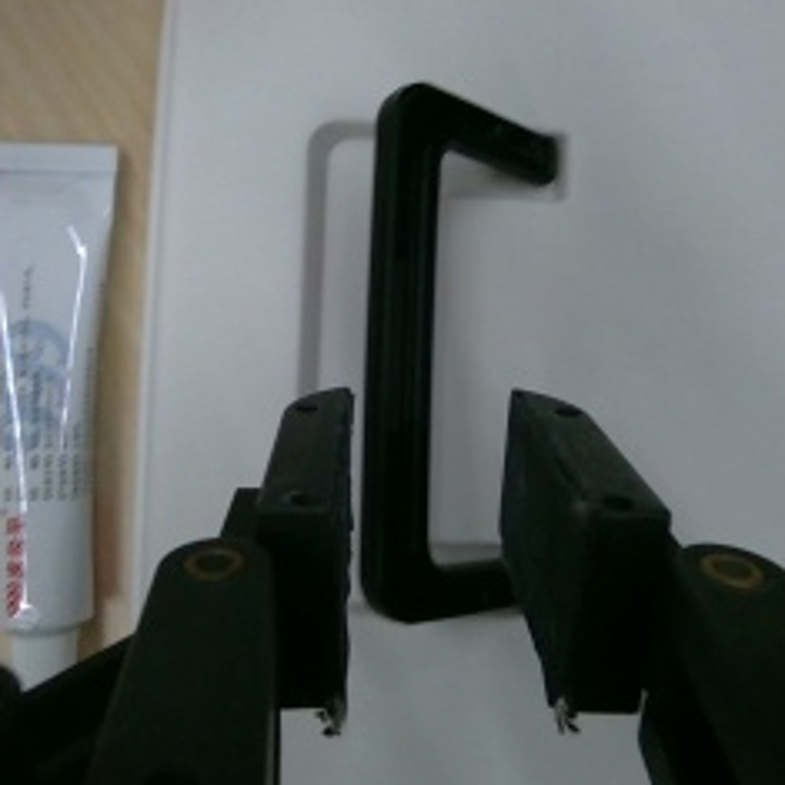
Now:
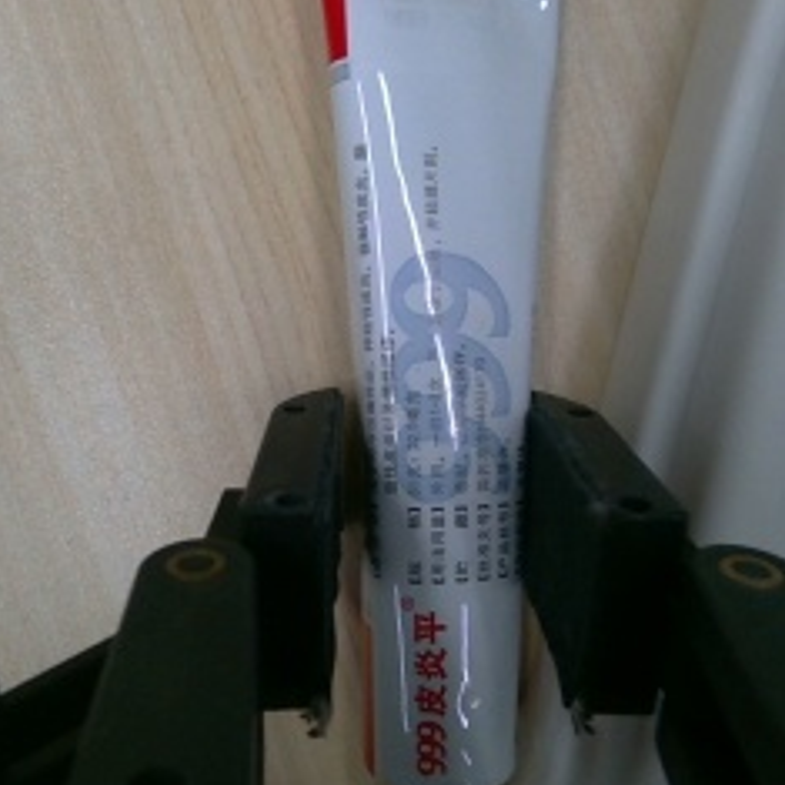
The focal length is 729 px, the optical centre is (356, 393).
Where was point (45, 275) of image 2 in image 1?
out of view
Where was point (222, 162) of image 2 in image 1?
out of view
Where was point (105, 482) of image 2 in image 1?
out of view
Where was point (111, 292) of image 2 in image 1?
out of view
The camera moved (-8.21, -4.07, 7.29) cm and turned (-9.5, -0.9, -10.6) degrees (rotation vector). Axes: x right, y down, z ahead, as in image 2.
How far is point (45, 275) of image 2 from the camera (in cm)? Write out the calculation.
Match in image 1: out of view, so can't triangulate
Estimated depth ≈ 10.6 cm
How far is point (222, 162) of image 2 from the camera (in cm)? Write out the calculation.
Match in image 1: out of view, so can't triangulate
Estimated depth ≈ 10.4 cm
